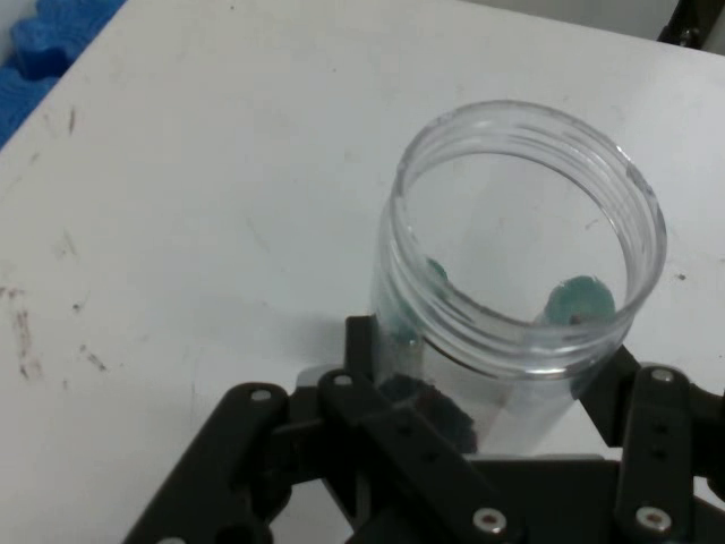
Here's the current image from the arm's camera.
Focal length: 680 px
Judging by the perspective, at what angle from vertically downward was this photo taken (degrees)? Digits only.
38
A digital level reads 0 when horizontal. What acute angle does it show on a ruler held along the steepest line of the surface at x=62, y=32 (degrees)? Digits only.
5
